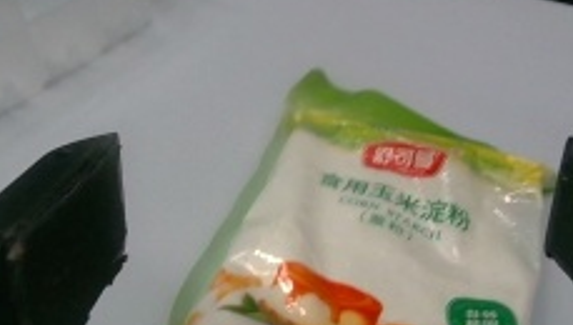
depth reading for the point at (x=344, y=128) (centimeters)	29
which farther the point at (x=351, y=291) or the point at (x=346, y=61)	point at (x=346, y=61)
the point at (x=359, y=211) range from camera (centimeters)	24
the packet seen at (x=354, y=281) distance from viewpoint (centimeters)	21
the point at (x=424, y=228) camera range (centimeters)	24
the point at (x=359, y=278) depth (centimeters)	21
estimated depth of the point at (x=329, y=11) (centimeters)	43
